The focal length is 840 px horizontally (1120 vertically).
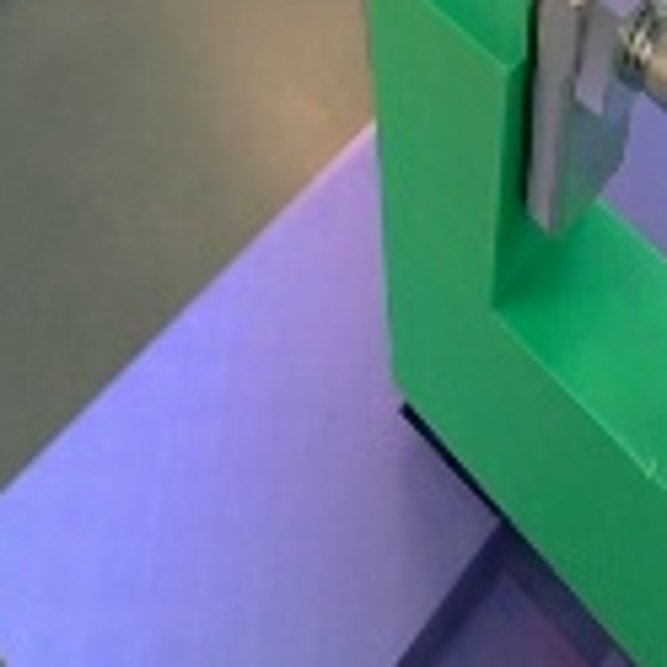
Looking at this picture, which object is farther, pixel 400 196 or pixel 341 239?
pixel 341 239

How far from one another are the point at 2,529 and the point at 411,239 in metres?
0.12

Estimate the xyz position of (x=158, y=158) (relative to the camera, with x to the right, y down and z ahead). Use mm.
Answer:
(-69, -53, 347)

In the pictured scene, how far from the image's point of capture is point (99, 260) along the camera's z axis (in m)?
0.33

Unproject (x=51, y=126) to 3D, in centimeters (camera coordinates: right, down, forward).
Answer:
(-11.7, -6.5, 36.5)

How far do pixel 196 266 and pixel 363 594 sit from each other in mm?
149

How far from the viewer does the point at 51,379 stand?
1.009 ft

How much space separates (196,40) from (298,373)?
188 millimetres

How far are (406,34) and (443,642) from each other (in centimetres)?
11.9

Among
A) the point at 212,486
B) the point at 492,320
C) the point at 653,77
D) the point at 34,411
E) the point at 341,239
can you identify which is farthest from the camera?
the point at 34,411

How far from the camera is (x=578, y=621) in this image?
0.20 meters

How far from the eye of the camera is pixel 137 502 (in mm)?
218

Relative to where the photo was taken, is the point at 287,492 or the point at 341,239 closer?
the point at 287,492

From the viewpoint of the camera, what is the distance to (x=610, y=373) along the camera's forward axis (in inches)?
5.88

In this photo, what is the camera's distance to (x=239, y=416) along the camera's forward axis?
0.738ft

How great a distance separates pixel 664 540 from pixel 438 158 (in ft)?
0.21

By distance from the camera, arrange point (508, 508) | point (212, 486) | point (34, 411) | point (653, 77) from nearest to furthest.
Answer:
1. point (653, 77)
2. point (508, 508)
3. point (212, 486)
4. point (34, 411)

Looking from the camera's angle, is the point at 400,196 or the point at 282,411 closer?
the point at 400,196

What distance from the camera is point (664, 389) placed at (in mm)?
146

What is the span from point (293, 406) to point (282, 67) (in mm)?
169

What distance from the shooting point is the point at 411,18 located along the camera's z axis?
132 millimetres

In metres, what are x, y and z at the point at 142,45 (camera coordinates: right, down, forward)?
(-0.083, -0.096, 0.379)

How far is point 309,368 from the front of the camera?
8.99 inches
